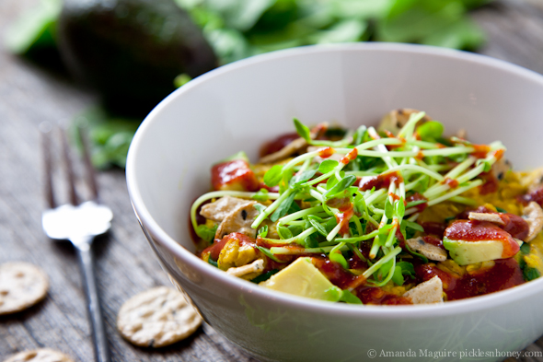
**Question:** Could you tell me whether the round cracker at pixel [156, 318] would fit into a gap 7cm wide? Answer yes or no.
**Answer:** Yes.

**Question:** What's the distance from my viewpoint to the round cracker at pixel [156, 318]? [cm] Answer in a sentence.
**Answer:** The estimated depth of the round cracker at pixel [156, 318] from the camera is 34.2cm.

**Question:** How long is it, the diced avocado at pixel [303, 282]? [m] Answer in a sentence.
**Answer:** Measured along its longest side, the diced avocado at pixel [303, 282] is about 0.029m.

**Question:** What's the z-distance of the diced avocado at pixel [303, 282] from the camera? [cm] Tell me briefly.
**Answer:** The depth of the diced avocado at pixel [303, 282] is 27.6cm.

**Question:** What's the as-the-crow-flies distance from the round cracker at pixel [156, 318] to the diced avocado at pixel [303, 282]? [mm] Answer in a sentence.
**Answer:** Measured in 3D, the distance from the round cracker at pixel [156, 318] to the diced avocado at pixel [303, 282] is 95mm.

